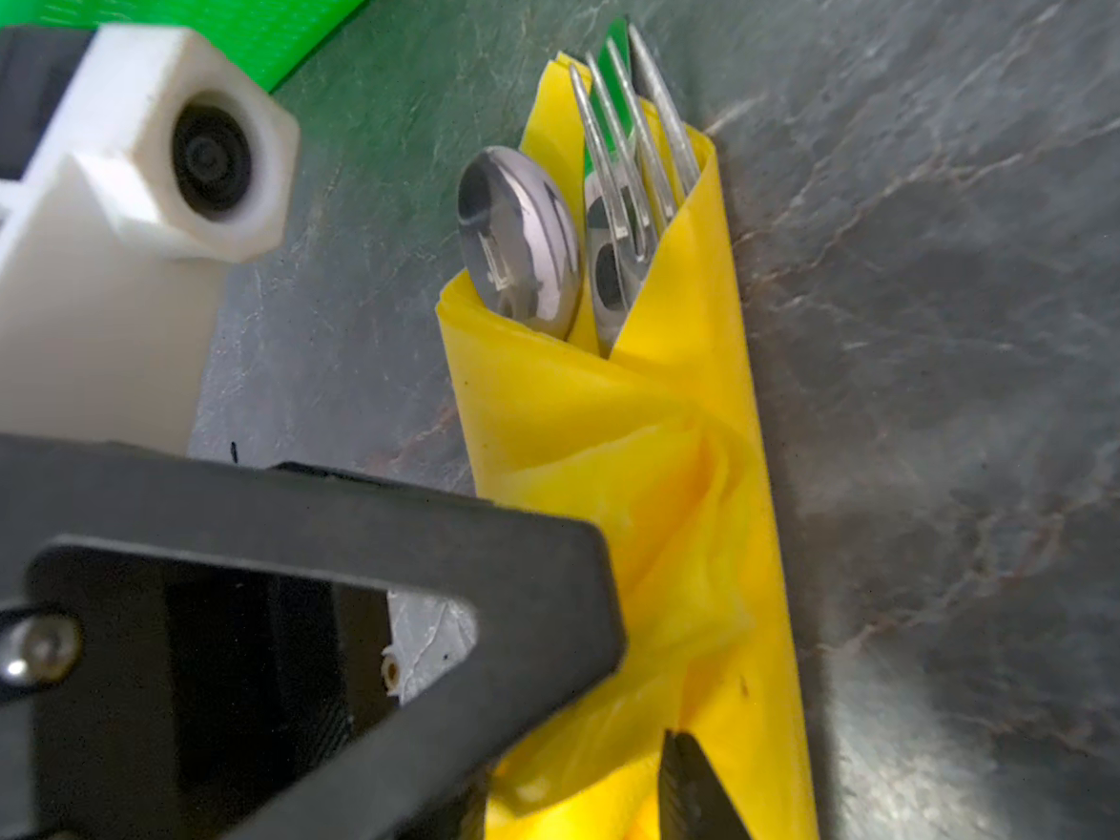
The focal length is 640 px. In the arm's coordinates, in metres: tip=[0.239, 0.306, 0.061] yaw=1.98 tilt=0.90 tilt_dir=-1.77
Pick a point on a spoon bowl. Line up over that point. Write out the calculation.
Spoon bowl: pixel (517, 241)
Where the gripper would land: (566, 767)
Offset right in the image ~ -0.045 m
Offset up in the image ~ 0.084 m
Image right, in the arm's axes = (cos(yaw), sin(yaw)) = (cos(1.98), sin(1.98)) = (-0.398, 0.917)
Image up, in the arm's axes = (-sin(yaw), cos(yaw)) = (-0.917, -0.398)
Move = offset right * image right + offset up * image up = -0.045 * (-0.398, 0.917) + 0.084 * (-0.917, -0.398) = (-0.059, -0.075) m
Goal = tip + move = (0.239, 0.306) + (-0.059, -0.075) = (0.180, 0.231) m
Length of the move = sqrt((-0.059)**2 + (-0.075)**2) = 0.095 m
Lined up to begin with (within 0.02 m)? 0.095 >= 0.02, so no
